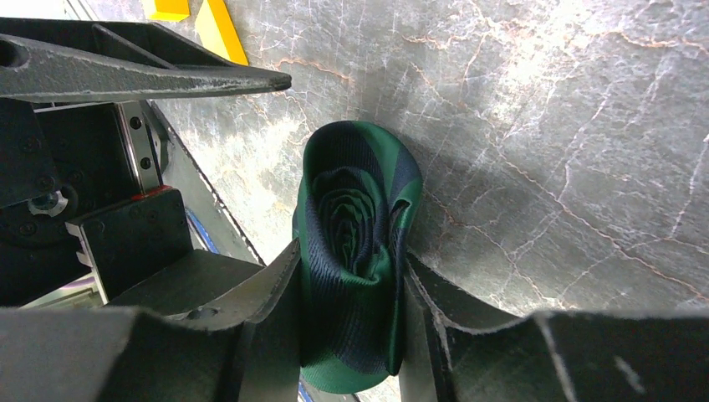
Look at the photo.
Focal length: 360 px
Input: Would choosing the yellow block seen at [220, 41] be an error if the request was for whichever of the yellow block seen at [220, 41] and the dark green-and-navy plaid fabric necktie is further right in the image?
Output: Yes
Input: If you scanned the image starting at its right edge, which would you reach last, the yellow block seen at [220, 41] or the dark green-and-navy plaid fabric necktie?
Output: The yellow block
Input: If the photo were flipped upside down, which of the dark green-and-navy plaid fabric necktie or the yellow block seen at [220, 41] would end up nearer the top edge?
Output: The dark green-and-navy plaid fabric necktie
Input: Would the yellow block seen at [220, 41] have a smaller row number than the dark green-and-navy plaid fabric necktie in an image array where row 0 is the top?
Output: Yes
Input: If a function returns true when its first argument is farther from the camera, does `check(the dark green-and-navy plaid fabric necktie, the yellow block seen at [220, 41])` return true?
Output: No
